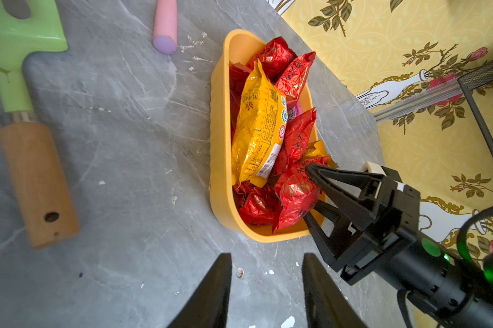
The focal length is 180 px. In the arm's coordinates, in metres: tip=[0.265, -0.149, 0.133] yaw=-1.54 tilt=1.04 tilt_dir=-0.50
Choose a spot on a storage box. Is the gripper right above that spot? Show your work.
Storage box: pixel (241, 46)
Spot straight below the gripper: (180, 249)
Gap right in the image ≈ 0.026 m
Gap up in the image ≈ 0.240 m
Image right, in the arm's axes = (cos(yaw), sin(yaw)) = (cos(-1.54), sin(-1.54)) = (0.031, -1.000)
Image up, in the arm's axes = (-sin(yaw), cos(yaw)) = (1.000, 0.031)
Move = gap right * image right + gap up * image up = 0.026 * (0.031, -1.000) + 0.240 * (1.000, 0.031) = (0.241, -0.019) m
New position = tip + move = (0.265, -0.149) + (0.241, -0.019) = (0.506, -0.168) m
Length of the move = sqrt(0.241^2 + (-0.019)^2) = 0.242 m
Lined up (within 0.02 m)? 0.242 >= 0.02, so no
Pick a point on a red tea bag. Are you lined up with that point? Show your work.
Red tea bag: pixel (291, 82)
Spot straight below the gripper: (180, 249)
Gap right in the image ≈ 0.085 m
Gap up in the image ≈ 0.191 m
Image right, in the arm's axes = (cos(yaw), sin(yaw)) = (cos(-1.54), sin(-1.54)) = (0.031, -1.000)
Image up, in the arm's axes = (-sin(yaw), cos(yaw)) = (1.000, 0.031)
Move = gap right * image right + gap up * image up = 0.085 * (0.031, -1.000) + 0.191 * (1.000, 0.031) = (0.194, -0.079) m
New position = tip + move = (0.265, -0.149) + (0.194, -0.079) = (0.459, -0.228) m
Length of the move = sqrt(0.194^2 + (-0.079)^2) = 0.209 m
Lined up (within 0.02 m)? 0.209 >= 0.02, so no
